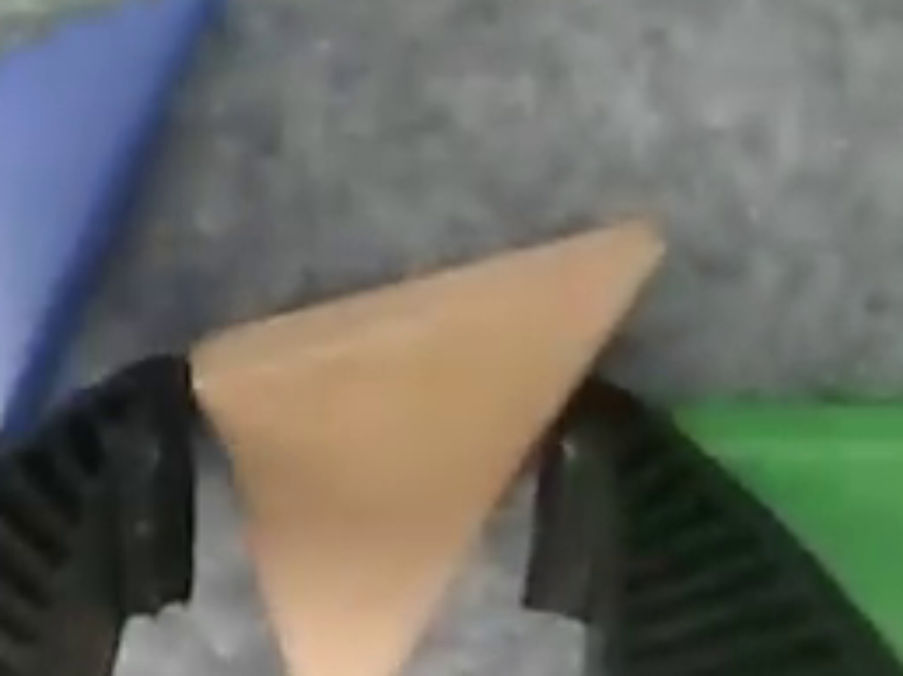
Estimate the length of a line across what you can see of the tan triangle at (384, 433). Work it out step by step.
Actual span: about 2.3 cm
Endpoints: (224, 333), (499, 506)
Span in the image = sqrt((499 - 224)^2 + (506 - 333)^2) = 325 px
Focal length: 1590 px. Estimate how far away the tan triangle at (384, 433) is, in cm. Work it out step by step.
Depth = focal length * actual span / span in the image = 1590 * 2.3 / 325 = 11.3 cm
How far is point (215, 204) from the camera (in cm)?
12.0
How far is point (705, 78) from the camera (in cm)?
11.6
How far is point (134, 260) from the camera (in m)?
0.121
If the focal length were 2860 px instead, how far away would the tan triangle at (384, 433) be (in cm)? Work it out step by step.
Depth = focal length * actual span / span in the image = 2860 * 2.3 / 325 = 20.2 cm
